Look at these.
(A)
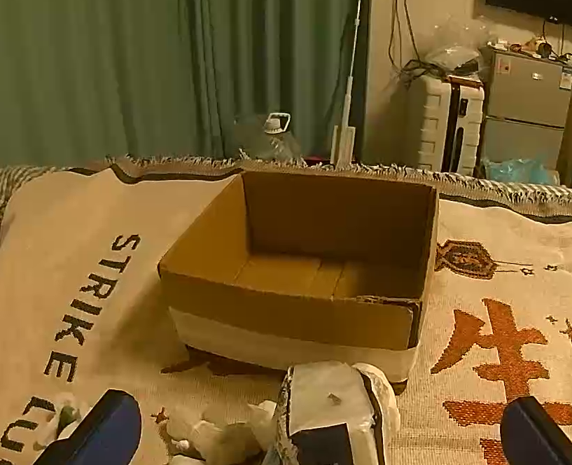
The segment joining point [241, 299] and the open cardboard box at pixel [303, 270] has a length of 7.1 in.
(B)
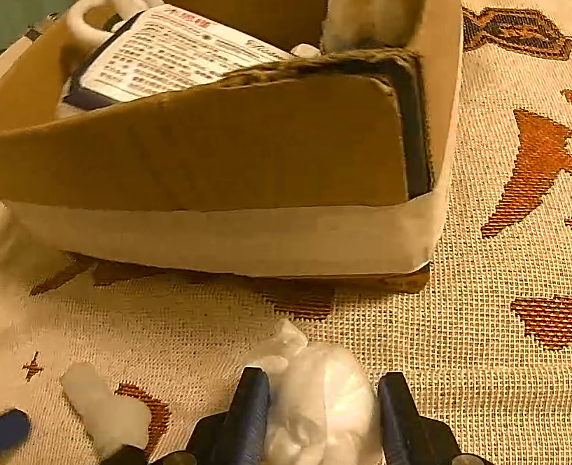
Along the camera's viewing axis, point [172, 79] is 5.8 in out.
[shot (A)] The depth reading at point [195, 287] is 13.4 in.
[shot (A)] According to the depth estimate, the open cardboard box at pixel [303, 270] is 19.7 in from the camera.
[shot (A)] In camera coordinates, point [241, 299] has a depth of 12.9 in.
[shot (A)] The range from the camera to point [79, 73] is 50.5 in.
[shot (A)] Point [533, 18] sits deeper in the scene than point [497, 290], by 49.6 in.
